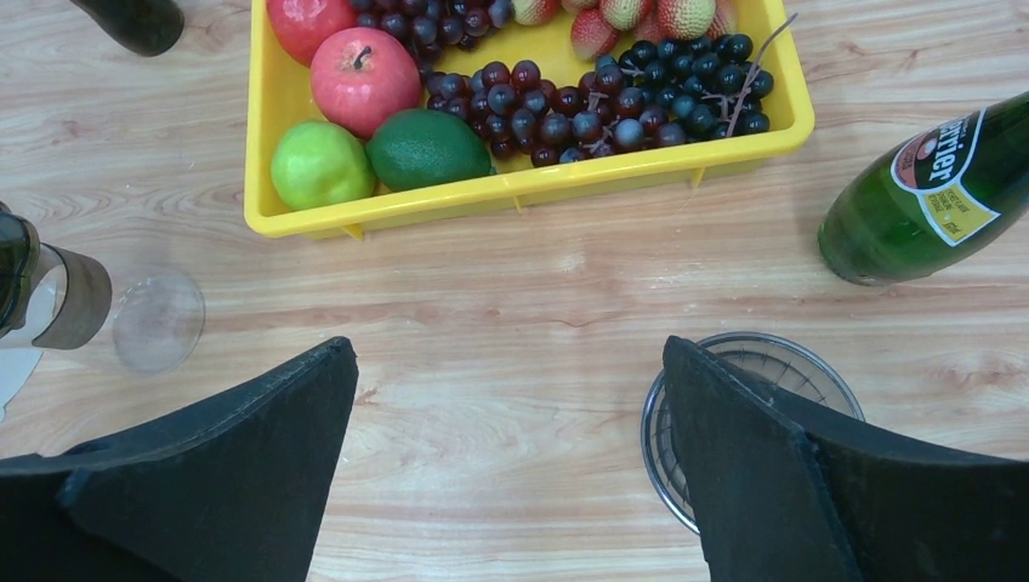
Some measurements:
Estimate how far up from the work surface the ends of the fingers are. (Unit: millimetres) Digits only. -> 215
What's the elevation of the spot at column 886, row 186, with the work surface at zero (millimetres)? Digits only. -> 91
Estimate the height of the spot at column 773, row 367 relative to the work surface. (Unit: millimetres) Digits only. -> 71
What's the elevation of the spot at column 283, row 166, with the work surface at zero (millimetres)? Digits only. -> 68
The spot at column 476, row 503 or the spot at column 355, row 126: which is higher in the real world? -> spot at column 355, row 126
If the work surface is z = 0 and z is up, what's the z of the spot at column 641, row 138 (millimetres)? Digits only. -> 50
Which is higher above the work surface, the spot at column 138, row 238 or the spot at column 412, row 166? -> spot at column 412, row 166
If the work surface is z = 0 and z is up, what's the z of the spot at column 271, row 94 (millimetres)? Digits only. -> 53
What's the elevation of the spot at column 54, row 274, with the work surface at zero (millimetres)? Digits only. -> 115
